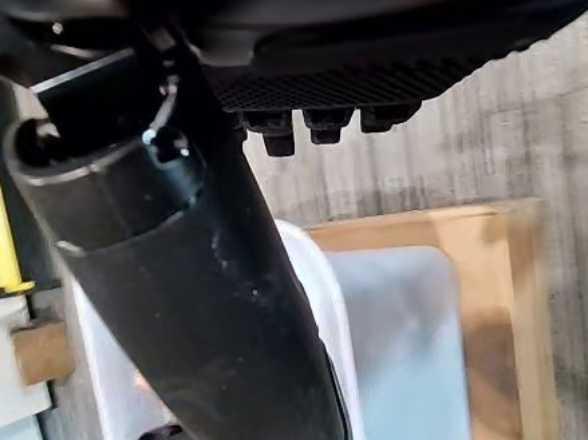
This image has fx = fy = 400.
Do you think point (x=571, y=383) or point (x=190, y=238) is closer to the camera?
=> Of the two, point (x=571, y=383) and point (x=190, y=238), the one nearest the camera is point (x=190, y=238).
Estimate the camera's range to point (x=448, y=201).
=> Point (x=448, y=201) lies at roughly 0.652 m from the camera.
Depth of point (x=352, y=91) from the viewer?
=> The picture puts point (x=352, y=91) at a depth of 0.075 m.
What is the depth value of point (x=492, y=135)?
=> Seen from the camera, point (x=492, y=135) lies at a depth of 0.608 m.
Can you tell if point (x=544, y=221) is closer to the camera than point (x=110, y=320)? (yes/no)
=> no
Compute the norm of the vector from point (x=492, y=135) to point (x=448, y=201).
=> Straight-line distance, point (x=492, y=135) to point (x=448, y=201): 0.112 m.
Estimate the distance that separates point (x=544, y=221) and point (x=571, y=383).
=> The estimated distance from point (x=571, y=383) to point (x=544, y=221) is 0.229 m.
